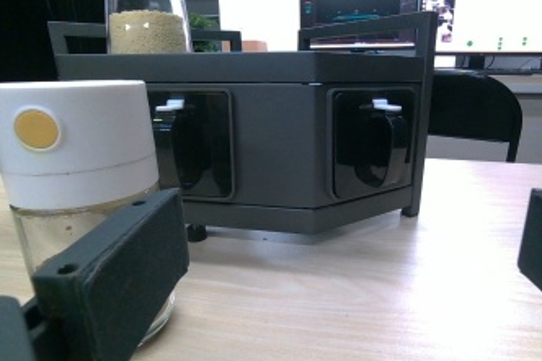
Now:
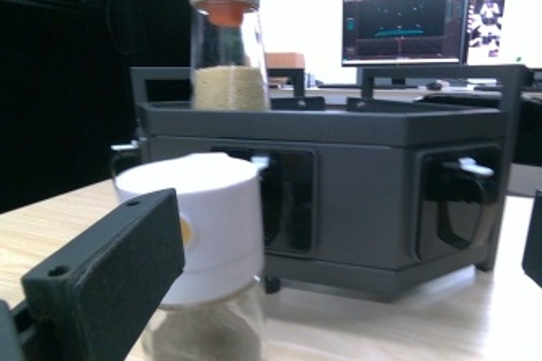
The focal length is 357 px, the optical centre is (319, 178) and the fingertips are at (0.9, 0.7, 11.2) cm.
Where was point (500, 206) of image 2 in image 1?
[418, 151]
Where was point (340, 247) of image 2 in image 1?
[260, 189]
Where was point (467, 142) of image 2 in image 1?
[381, 84]
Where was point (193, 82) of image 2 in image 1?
[107, 28]
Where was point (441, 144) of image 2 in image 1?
[353, 83]
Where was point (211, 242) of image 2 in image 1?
[85, 145]
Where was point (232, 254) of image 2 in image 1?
[113, 159]
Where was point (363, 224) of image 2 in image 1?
[280, 164]
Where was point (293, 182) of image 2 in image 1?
[210, 124]
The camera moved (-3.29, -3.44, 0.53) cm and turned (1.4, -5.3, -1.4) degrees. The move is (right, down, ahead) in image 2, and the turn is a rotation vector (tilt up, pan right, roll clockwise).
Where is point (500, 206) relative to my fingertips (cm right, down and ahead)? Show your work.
Match in image 1: (418, 151)
Lens distortion: small
With the camera's turn undone = (418, 151) rotated by (-1.4, 5.3, 1.4) degrees = (455, 162)
Disparity in x = 455 - 500 = -45 px
Pixels from centre = 455 - 319 = 136 px
Depth = (focal length * move right - pixels from centre * move ahead) / disparity = (357 * (-3.29) - 136 * 0.53) / (-45) = (-1174.53 - 72.08) / (-45) = -1246.61 / (-45) = 27.7 cm
Right of the camera = (x - centre x) * depth / focal length = (500 - 319) * 27.7 / 357 = 14.0 cm
Down from the camera = (y - centre y) * depth / focal length = (206 - 178) * 27.7 / 357 = 2.2 cm
From the fingertips = (right, down, depth) - fingertips = (14.0, 2.2, 27.7) - (0.9, 0.7, 11.2) = (13.1, 1.5, 16.5) cm
Would closing now pinch that exact spot? no
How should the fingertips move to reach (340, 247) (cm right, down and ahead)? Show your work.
Match in image 1: (260, 189)
Lens distortion: small
With the camera's turn undone = (260, 189) rotated by (-1.4, 5.3, 1.4) degrees = (293, 197)
Disparity in y = 197 - 247 = -50 px
Pixels from centre = 197 - 178 = 19 px
Depth = (focal length * move down - pixels from centre * move ahead) / disparity = (357 * (-3.44) - 19 * 0.53) / (-50) = (-1228.08 - 10.07) / (-50) = -1238.15 / (-50) = 24.8 cm
Right of the camera = (x - centre x) * depth / focal length = (340 - 319) * 24.8 / 357 = 1.5 cm
Down from the camera = (y - centre y) * depth / focal length = (247 - 178) * 24.8 / 357 = 4.8 cm
From the fingertips = (right, down, depth) - fingertips = (1.5, 4.8, 24.8) - (0.9, 0.7, 11.2) = (0.6, 4.1, 13.6) cm
Would closing now pinch that exact spot? no
